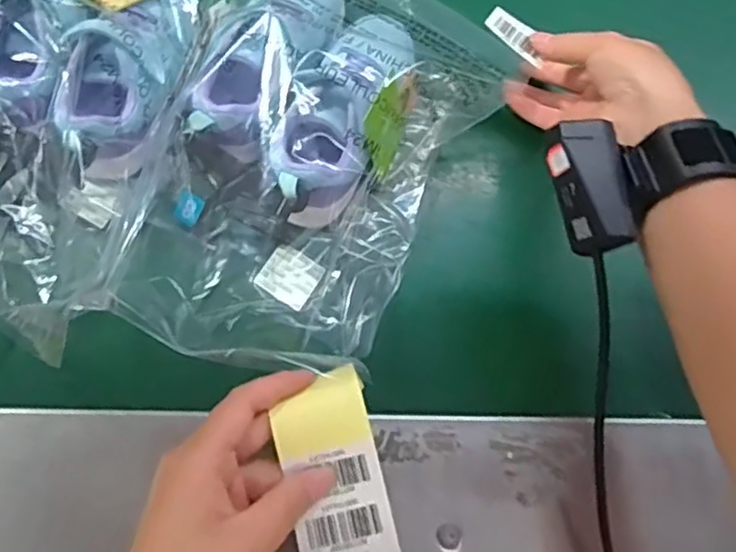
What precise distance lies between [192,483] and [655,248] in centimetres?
26.1

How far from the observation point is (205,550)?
0.328m

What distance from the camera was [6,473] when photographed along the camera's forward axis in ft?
2.023

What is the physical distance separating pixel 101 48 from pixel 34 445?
0.397m

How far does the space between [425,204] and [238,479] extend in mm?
224

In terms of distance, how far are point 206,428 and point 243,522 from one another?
47 mm

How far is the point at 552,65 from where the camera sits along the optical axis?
0.493 metres

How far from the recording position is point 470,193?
488mm

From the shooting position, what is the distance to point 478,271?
0.487m

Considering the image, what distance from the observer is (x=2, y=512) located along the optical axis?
61.5 centimetres

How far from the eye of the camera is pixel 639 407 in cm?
46.4

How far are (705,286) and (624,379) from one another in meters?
0.149

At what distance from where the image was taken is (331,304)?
441mm

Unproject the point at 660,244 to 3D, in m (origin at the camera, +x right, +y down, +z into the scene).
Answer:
(0.148, -0.020, 0.356)

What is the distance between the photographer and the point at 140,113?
0.421m

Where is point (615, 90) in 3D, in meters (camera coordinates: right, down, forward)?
(0.144, -0.112, 0.389)

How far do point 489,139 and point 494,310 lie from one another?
0.413 ft

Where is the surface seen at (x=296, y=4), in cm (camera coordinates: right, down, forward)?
(-5.0, -19.0, 43.1)
